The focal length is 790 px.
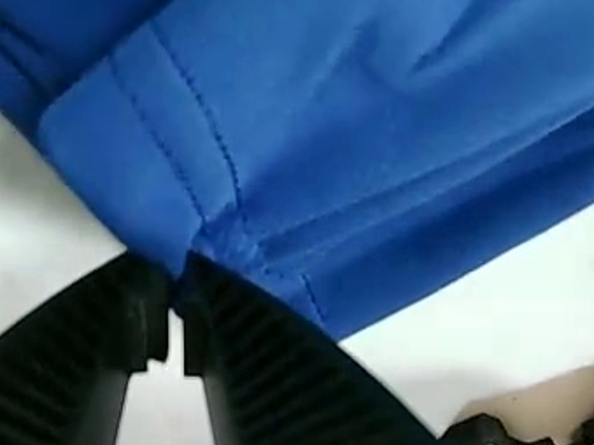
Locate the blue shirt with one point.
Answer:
[389,4]

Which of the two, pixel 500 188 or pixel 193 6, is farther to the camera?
pixel 500 188

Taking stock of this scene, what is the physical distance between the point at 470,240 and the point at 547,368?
0.222 feet

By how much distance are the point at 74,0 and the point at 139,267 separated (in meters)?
0.043

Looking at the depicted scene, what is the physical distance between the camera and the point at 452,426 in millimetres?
230

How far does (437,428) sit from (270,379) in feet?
0.440

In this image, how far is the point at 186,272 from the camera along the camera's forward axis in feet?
0.424

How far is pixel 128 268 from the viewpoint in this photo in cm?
12.4

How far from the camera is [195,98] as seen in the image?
11.7 cm

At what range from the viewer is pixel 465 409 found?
0.224 meters

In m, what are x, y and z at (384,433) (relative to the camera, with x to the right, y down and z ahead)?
(0.010, 0.024, 0.093)

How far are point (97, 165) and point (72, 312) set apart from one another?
0.076 feet

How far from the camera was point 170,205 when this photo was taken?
0.125 metres

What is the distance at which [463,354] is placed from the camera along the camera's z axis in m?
0.207

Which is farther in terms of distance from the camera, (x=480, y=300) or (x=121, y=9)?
(x=480, y=300)

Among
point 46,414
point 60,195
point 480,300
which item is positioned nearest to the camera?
point 46,414

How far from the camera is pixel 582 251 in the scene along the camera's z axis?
195 millimetres

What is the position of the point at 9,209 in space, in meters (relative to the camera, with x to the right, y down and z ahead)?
(-0.054, -0.002, 0.146)
